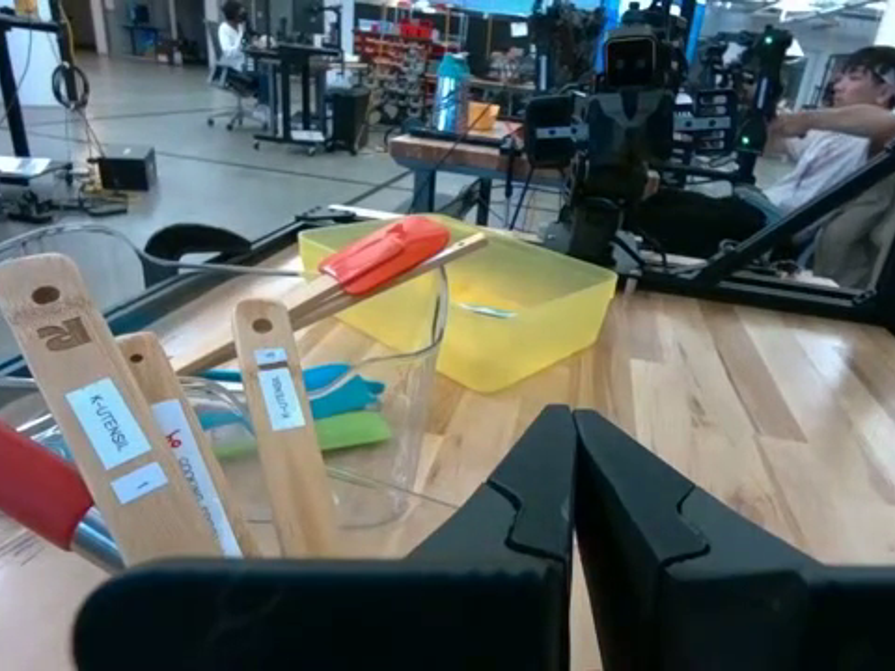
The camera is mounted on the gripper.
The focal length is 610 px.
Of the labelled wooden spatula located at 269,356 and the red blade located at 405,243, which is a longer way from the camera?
The red blade, it's more distant.
